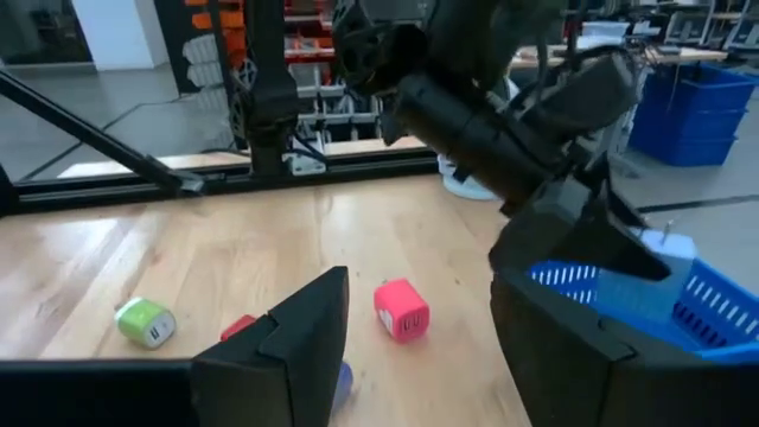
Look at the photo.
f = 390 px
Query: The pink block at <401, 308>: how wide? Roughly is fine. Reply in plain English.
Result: I'd say 0.04 metres.
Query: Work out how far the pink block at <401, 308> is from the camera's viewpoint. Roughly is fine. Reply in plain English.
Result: Roughly 0.31 metres from the viewpoint.
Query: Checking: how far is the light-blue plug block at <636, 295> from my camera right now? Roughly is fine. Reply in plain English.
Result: That's 0.32 metres.
